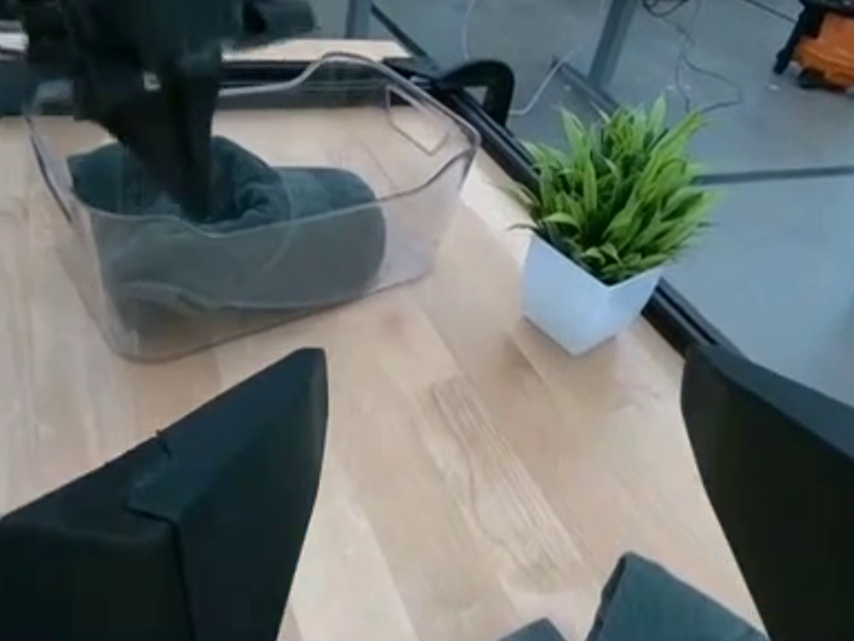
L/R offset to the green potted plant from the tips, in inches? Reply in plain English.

Should be 3.8 inches to the right.

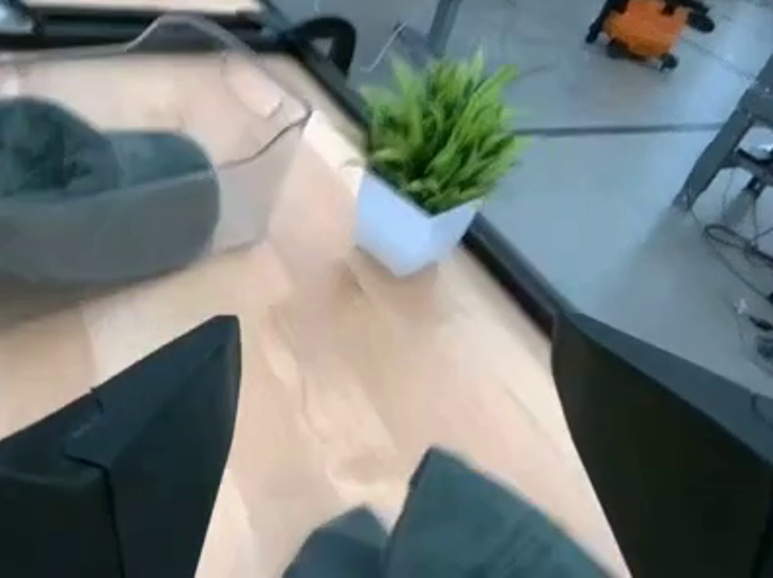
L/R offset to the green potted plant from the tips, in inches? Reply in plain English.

Should be 2.4 inches to the right.

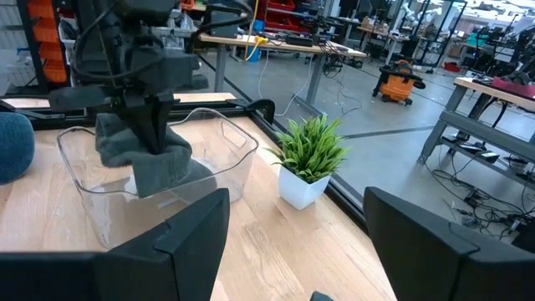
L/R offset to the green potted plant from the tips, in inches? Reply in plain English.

Should be 2.2 inches to the right.

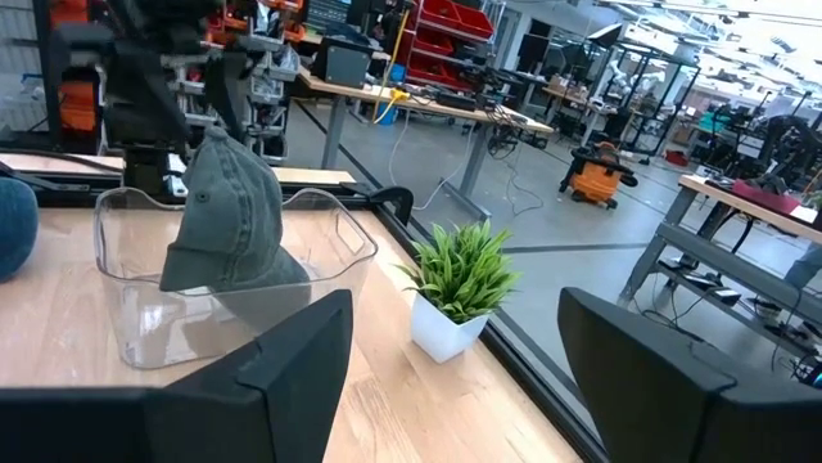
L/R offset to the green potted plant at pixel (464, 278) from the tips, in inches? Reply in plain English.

Should be 1.7 inches to the right.

